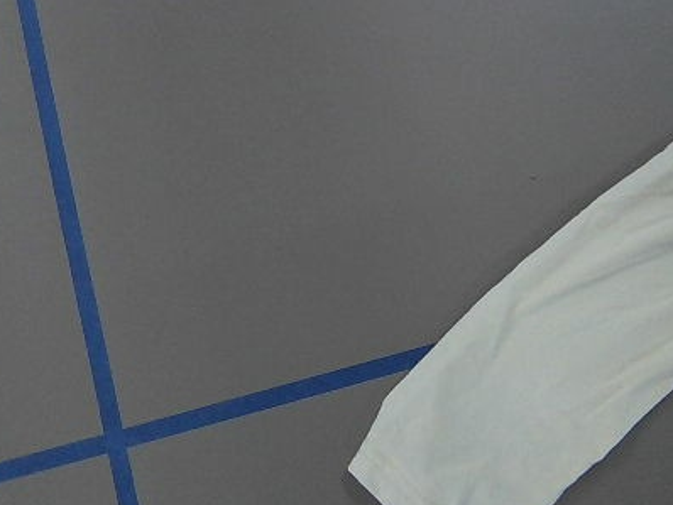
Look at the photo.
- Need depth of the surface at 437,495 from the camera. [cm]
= 41.2
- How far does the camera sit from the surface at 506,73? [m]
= 0.453
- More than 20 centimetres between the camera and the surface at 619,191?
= Yes
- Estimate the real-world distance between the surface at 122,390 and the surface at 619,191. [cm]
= 29.3
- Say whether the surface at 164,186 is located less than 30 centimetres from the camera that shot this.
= No
